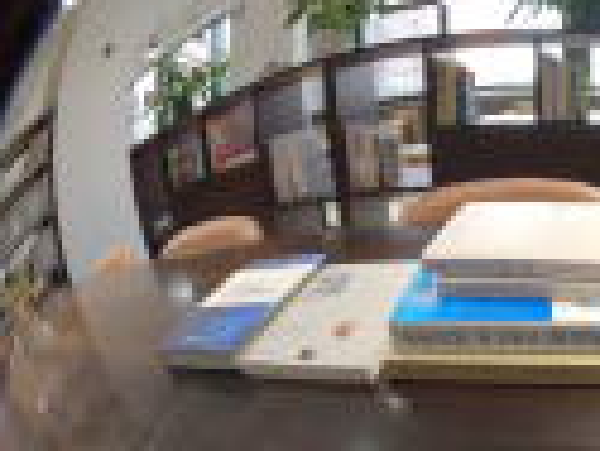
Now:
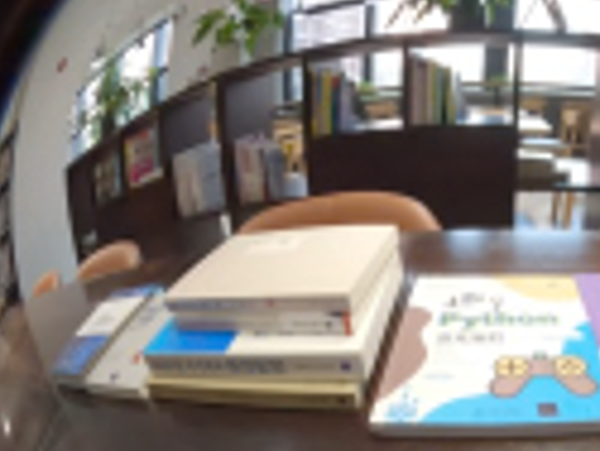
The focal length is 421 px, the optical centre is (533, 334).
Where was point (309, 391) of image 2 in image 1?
out of view
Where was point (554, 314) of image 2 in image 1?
out of view
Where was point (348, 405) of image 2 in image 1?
out of view
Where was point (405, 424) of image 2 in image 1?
out of view
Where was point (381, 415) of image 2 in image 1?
out of view
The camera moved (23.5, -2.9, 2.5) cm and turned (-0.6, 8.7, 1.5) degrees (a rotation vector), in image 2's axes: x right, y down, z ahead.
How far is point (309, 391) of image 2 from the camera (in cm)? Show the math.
In image 1: out of view, so can't triangulate
Estimated depth ≈ 31.1 cm
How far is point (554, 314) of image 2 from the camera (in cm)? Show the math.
In image 1: out of view, so can't triangulate
Estimated depth ≈ 44.2 cm
